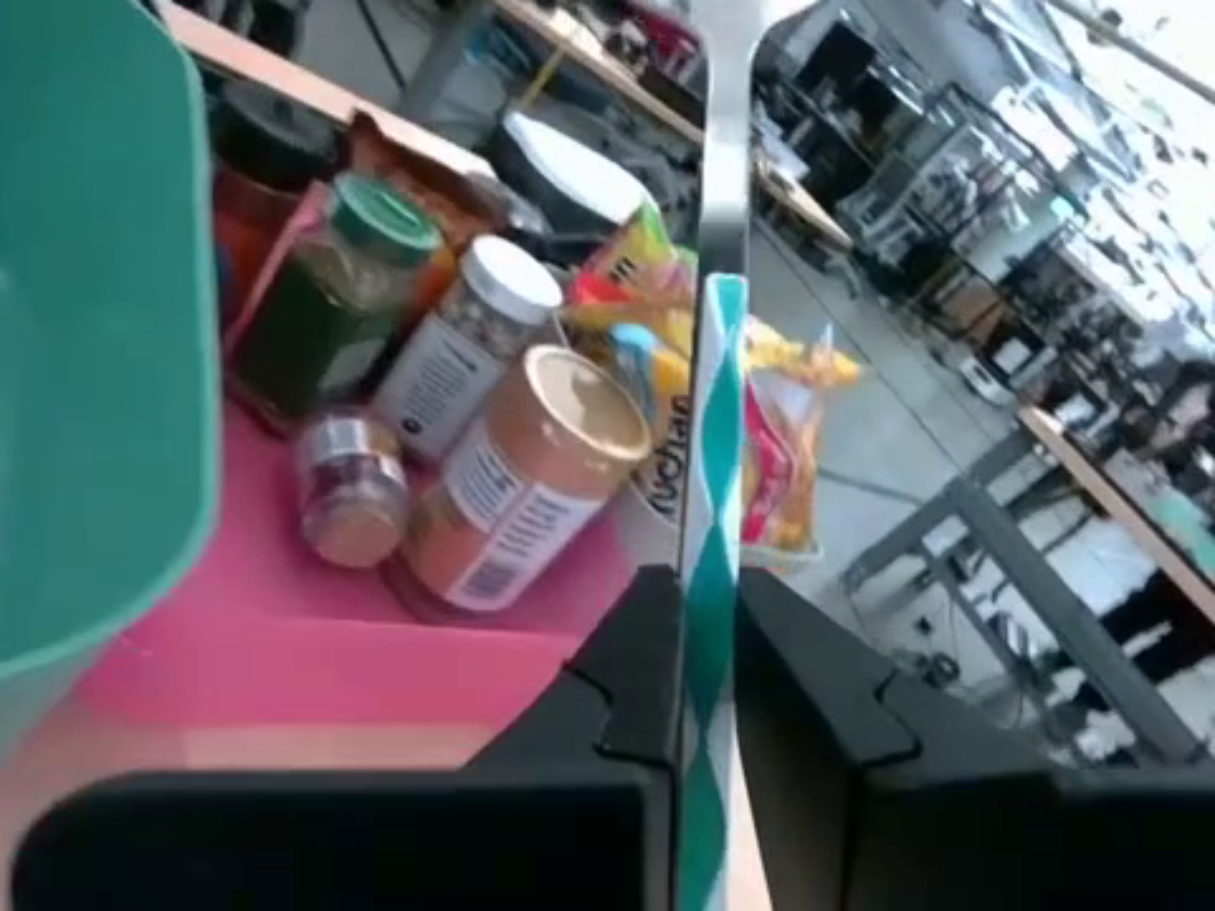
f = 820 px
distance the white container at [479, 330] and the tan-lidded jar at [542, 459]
About 9.3 cm.
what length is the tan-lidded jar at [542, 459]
About 12.3 cm.
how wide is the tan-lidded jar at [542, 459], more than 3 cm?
Yes.
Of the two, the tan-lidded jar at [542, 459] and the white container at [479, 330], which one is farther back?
The white container.
